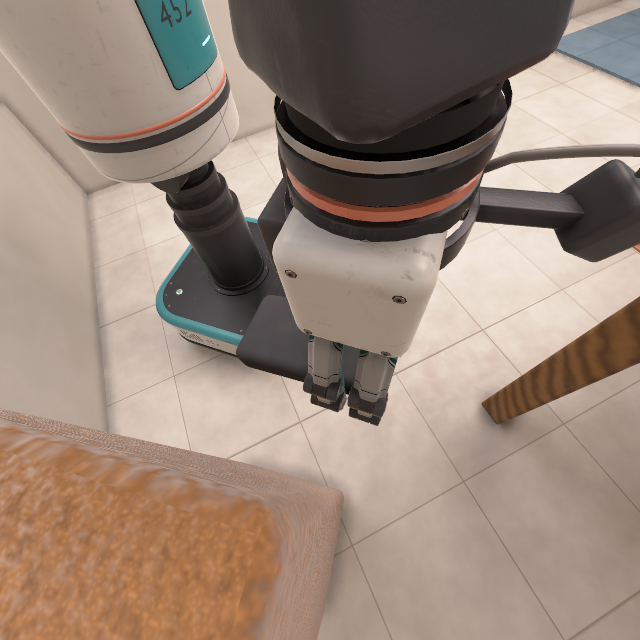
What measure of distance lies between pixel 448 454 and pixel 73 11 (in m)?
1.07

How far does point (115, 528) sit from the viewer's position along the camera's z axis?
11.6 centimetres

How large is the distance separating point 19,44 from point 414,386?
3.323 ft

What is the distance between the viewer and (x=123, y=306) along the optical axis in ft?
3.91

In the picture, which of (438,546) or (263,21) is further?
(438,546)

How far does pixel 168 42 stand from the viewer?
398 mm

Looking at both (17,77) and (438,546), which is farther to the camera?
(17,77)

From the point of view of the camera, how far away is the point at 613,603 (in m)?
0.66

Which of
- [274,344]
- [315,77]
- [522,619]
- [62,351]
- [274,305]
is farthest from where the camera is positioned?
[62,351]

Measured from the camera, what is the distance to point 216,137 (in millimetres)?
521

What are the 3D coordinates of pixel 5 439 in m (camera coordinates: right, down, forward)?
(-0.151, 0.057, 0.145)

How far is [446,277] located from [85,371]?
49.87 inches

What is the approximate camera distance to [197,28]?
0.43 meters

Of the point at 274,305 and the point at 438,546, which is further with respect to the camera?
the point at 438,546

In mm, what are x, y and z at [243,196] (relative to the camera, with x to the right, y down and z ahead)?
(-366, -591, 1443)

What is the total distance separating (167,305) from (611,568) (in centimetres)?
130.0

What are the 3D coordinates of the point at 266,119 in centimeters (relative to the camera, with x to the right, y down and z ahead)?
(-29.5, -110.6, 166.3)

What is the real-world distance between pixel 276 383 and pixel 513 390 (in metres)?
0.65

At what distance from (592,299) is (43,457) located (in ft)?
4.45

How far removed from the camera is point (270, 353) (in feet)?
0.82

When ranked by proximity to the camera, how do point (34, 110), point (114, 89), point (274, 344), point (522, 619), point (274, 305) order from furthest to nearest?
1. point (34, 110)
2. point (522, 619)
3. point (114, 89)
4. point (274, 305)
5. point (274, 344)

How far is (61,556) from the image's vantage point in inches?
4.47

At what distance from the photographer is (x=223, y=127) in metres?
0.53
